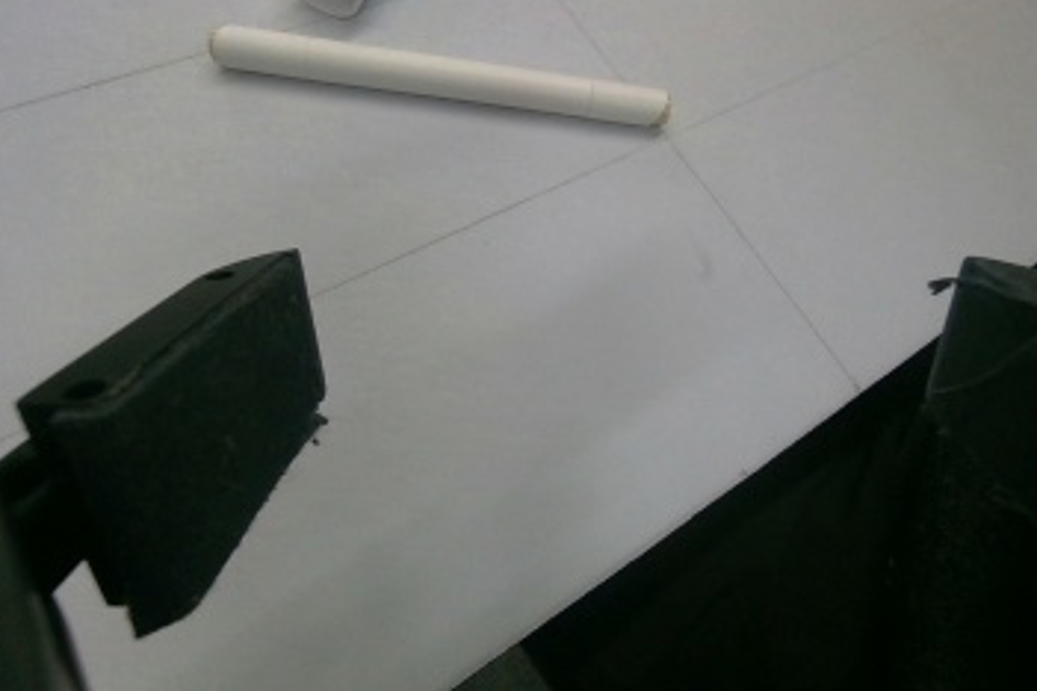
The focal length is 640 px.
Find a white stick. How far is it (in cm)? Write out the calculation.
Pixel: (249, 48)
Endpoints: (210, 44), (669, 109)
Size in the image = √((669 - 210)² + (109 - 44)²) = 464 px
True size ≈ 14.6 cm
Distance = focal length · true size / size in the image = 640 · 14.6 / 464 = 20.1 cm
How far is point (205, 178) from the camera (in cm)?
18.5
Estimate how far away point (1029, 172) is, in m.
0.255
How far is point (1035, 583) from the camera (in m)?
0.200
